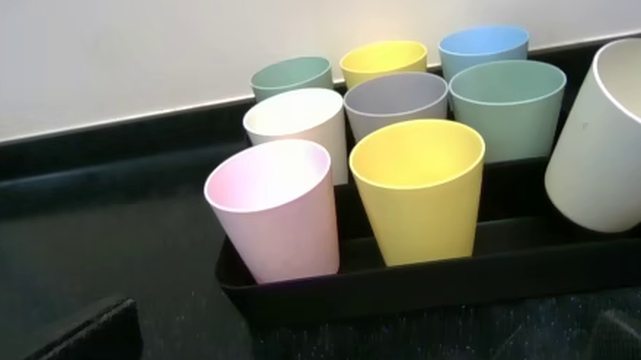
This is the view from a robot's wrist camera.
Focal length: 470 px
(1) Tell me the distance between pixel (327, 283) and the tray at (437, 287). Reply in plain English.
Solution: Straight line: 6.4 centimetres.
(2) Tell me the distance between pixel (581, 330) and pixel (378, 85). Reply in plain English.
Solution: Straight line: 23.4 centimetres.
(3) Tell me the distance between pixel (185, 110) and pixel (238, 40). Reply in plain English.
Solution: Straight line: 10.4 centimetres.
(4) Tell me the distance between pixel (498, 32) and pixel (45, 220). Reply in plain English.
Solution: Straight line: 48.1 centimetres.
(5) How much farther away does pixel (238, 40) sit than pixel (327, 283)? Reply in plain English.
Solution: Looks like 24.2 centimetres.
(6) The tray at (437, 287) — depth? Reply in plain English.
Solution: Its depth is about 26.8 centimetres.
(7) Please report the distance between the lens and pixel (45, 220). Reply in plain English.
Solution: Its depth is about 49.8 centimetres.
